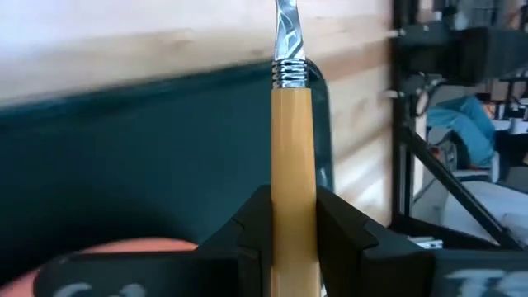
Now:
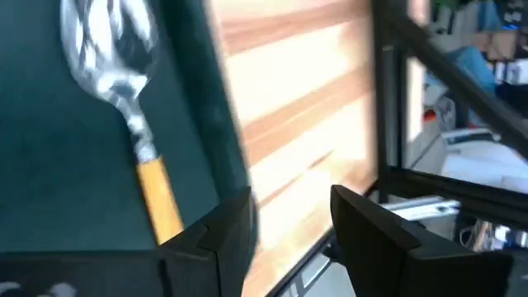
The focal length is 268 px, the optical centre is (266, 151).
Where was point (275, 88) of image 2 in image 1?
[345, 179]
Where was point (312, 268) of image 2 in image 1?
hidden
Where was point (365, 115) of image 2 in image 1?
[386, 183]
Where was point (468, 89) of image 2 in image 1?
[447, 178]
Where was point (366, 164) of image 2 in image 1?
[385, 213]
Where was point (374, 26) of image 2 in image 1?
[394, 134]
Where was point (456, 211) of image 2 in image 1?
[441, 246]
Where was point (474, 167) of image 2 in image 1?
hidden
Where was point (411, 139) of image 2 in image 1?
[414, 196]
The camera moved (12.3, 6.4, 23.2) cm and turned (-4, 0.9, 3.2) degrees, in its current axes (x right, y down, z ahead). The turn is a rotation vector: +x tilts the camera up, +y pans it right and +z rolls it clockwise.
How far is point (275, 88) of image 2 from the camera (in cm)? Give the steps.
In image 1: (345, 179)
Lens distortion: small
Without the rotation = (345, 179) rotated by (4, -0.9, -3.2) degrees = (341, 156)
Disparity in y = 156 − 88 = 68 px
Pixels from centre = 156 − 151 = 5 px
Depth = (focal length × move down − pixels from centre × move ahead) ÷ disparity = (268 × 6.4 − 5 × 23.2) ÷ 68 = (1715.2 − 116) ÷ 68 = 1599.2 ÷ 68 = 23.5 cm
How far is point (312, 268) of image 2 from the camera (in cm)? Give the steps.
In image 1: hidden, so can't triangulate
Depth ≈ 33.1 cm
